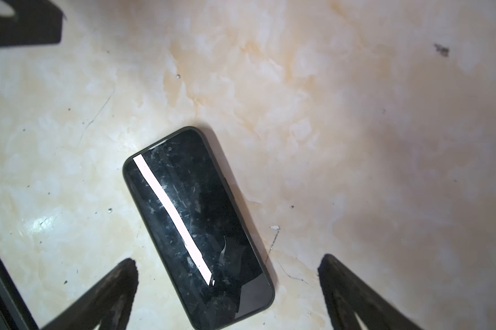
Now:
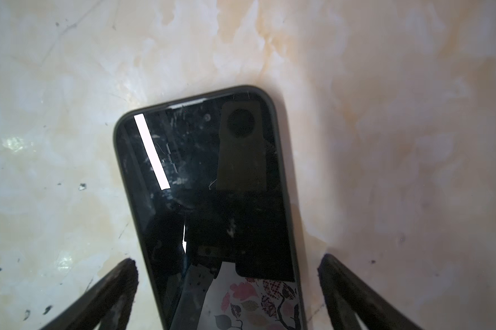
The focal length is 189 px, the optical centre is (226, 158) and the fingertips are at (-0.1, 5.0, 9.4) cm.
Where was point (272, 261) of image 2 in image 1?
[226, 219]
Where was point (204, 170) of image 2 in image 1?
[174, 177]
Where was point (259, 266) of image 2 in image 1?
[220, 226]
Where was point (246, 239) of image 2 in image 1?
[208, 211]
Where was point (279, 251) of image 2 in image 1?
[229, 214]
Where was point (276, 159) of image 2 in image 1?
[211, 160]
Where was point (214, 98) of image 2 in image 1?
[170, 138]
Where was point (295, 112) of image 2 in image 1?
[219, 131]
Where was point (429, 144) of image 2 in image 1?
[298, 127]
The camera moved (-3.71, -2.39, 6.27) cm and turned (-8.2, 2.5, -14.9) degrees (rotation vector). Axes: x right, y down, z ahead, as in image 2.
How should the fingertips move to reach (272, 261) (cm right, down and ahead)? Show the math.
Same point in image 1: (226, 219)
Lens distortion: small
With the camera's turn undone = (226, 219) rotated by (8.2, -2.5, 14.9) degrees = (206, 188)
Parallax in y = 188 - 261 = -73 px
Pixels from centre = 188 - 158 = 30 px
Depth = (focal length * move down - pixels from centre * move ahead) / parallax = (189 * (-2.39) - 30 * 6.27) / (-73) = (-451.71 - 188.1) / (-73) = -639.81 / (-73) = 8.8 cm
Right of the camera: about 2.1 cm
Down from the camera: about 4.5 cm
From the fingertips = (right, down, depth) - fingertips = (2.1, 4.5, 8.8) - (-0.1, 5.0, 9.4) = (2.2, -0.5, -0.6) cm
Would the fingertips close on that exact spot? maybe
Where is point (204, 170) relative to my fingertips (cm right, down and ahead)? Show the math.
Same point in image 1: (174, 177)
Lens distortion: small
With the camera's turn undone = (174, 177) rotated by (8.2, -2.5, 14.9) degrees = (165, 135)
Parallax in x = 165 - 204 = -39 px
Pixels from centre = 165 - 226 = -61 px
Depth = (focal length * move right - pixels from centre * move ahead) / parallax = (189 * (-3.71) - (-61) * 6.27) / (-39) = (-701.19 - (-382.47)) / (-39) = -318.72 / (-39) = 8.2 cm
Right of the camera = (x - centre x) * depth / focal length = (204 - 226) * 8.2 / 189 = -1.0 cm
Down from the camera = (y - centre y) * depth / focal length = (170 - 158) * 8.2 / 189 = 0.5 cm
From the fingertips = (right, down, depth) - fingertips = (-1.0, 0.5, 8.2) - (-0.1, 5.0, 9.4) = (-0.9, -4.5, -1.2) cm
Would the fingertips close on that exact spot? no
